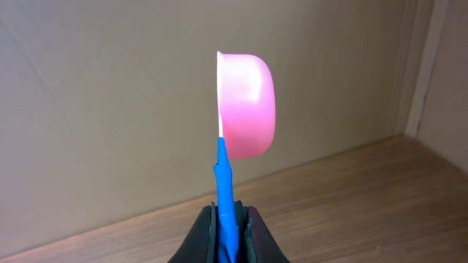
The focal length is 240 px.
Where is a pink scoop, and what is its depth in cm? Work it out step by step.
Position in the image: (246, 91)
Opposite edges: (244, 54), (248, 156)
Size in pixels = √((248 − 244)² + (156 − 54)²) = 102 px
Physical size ≈ 5.9 cm
Distance = focal length × physical size / size in pixels = 240 × 5.9 / 102 = 13.9 cm
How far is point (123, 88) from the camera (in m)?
0.461
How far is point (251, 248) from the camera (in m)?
0.064
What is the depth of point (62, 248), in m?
0.609
